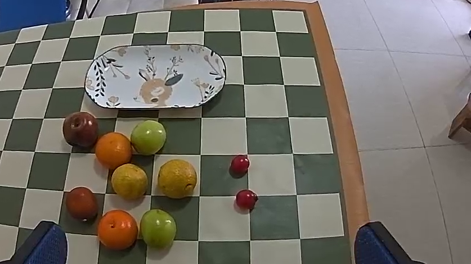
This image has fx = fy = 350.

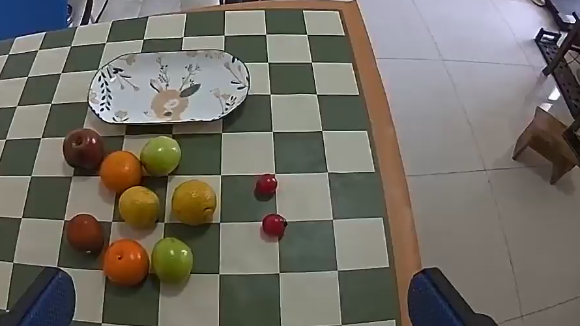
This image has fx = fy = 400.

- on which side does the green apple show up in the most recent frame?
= left
